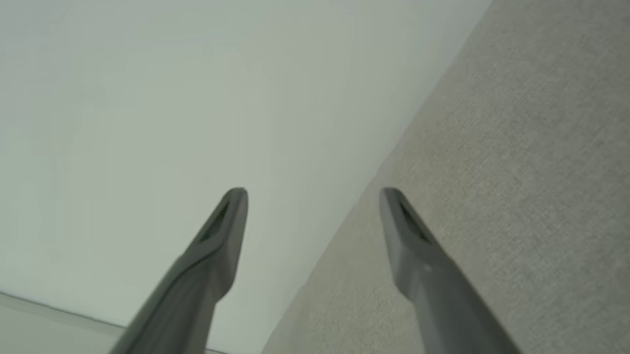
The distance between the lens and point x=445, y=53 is 57.1 centimetres.
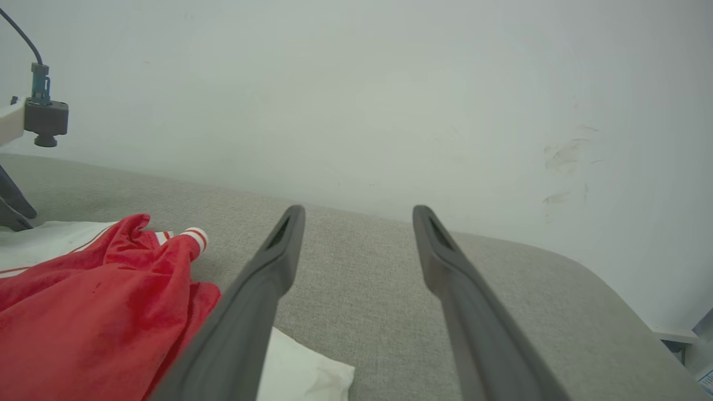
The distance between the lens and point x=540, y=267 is 35.8 centimetres.
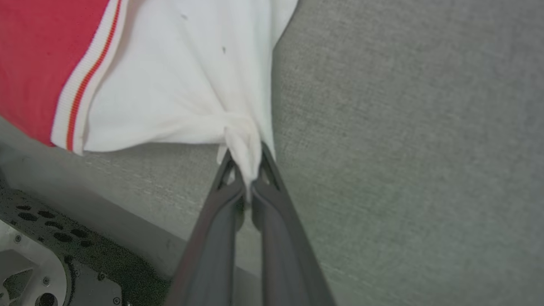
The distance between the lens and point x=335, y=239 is 14.1 centimetres.
